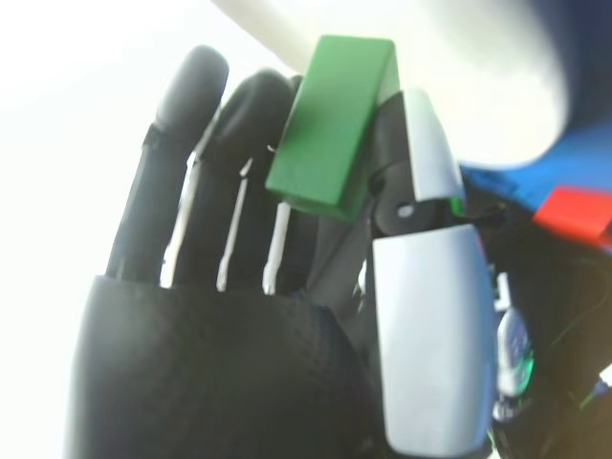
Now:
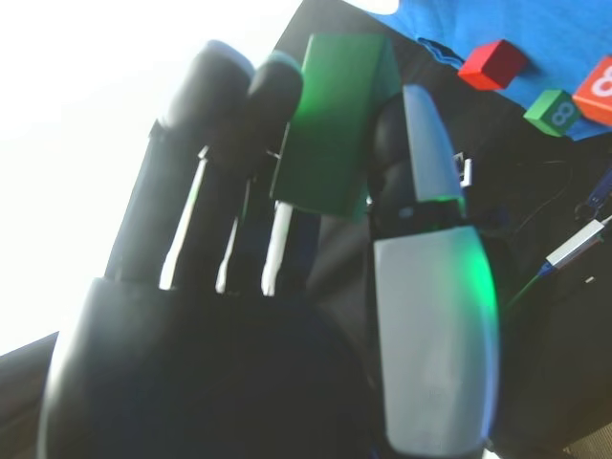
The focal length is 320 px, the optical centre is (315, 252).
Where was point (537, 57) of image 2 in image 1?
out of view
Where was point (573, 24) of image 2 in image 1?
out of view
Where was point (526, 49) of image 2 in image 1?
out of view
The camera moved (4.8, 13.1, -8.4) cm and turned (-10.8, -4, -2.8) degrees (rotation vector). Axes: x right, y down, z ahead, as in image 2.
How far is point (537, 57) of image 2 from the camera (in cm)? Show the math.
Match in image 1: out of view, so can't triangulate
Estimated depth ≈ 25.0 cm
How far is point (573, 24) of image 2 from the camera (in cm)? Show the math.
Match in image 1: out of view, so can't triangulate
Estimated depth ≈ 18.4 cm
